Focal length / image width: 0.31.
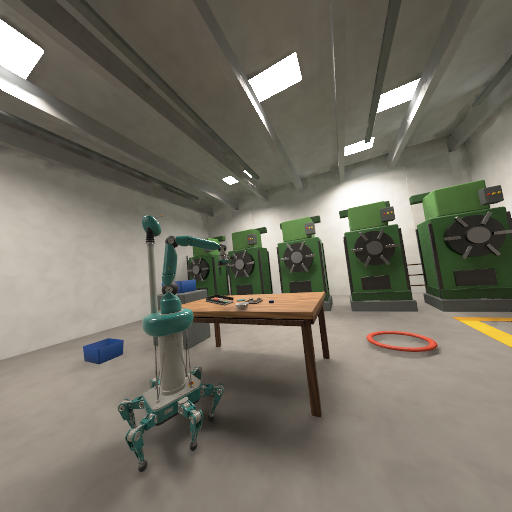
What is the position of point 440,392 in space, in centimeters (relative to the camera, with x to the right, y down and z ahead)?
(145.2, 107.4, 144.2)

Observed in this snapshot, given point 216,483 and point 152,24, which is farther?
point 152,24

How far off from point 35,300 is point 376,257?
6.919 metres

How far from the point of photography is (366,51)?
288.8 cm

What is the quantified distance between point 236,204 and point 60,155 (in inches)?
204.37

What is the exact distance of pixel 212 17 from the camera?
85.33 inches

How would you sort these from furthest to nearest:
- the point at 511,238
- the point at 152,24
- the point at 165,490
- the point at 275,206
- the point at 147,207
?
the point at 275,206, the point at 147,207, the point at 511,238, the point at 152,24, the point at 165,490

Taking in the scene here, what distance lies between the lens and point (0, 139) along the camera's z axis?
3277 millimetres

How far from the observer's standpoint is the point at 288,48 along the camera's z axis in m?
2.745

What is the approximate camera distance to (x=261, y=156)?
5.282m

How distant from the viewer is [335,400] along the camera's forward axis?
4.821ft

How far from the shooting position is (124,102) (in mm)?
3310

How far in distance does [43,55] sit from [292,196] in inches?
247.19

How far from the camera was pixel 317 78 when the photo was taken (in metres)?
3.230

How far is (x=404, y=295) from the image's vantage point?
11.992ft

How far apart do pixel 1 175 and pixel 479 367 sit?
24.717ft

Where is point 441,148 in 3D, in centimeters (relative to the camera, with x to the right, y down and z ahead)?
(528.0, -306.0, 521.4)

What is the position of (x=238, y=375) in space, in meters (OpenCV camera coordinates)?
(-0.188, 1.283, 1.967)

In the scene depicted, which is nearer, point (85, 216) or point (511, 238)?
point (511, 238)

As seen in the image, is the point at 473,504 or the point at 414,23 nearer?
the point at 473,504

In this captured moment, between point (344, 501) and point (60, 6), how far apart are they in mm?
4770

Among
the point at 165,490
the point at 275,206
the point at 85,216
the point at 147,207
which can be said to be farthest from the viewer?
the point at 275,206

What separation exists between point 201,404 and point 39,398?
1.834m
